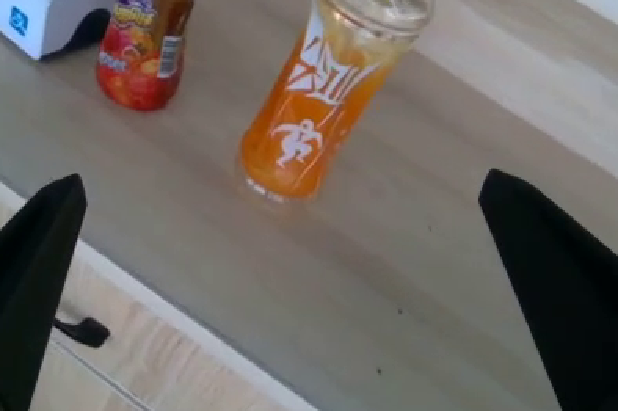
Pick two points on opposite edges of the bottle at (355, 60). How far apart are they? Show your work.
Physical span ≈ 5.6 cm
Edges: (302, 35), (387, 75)
Apparent span = √((387 - 302)² + (75 - 35)²) = 94 px
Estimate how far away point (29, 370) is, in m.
0.092
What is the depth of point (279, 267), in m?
0.375
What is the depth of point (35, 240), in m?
0.100
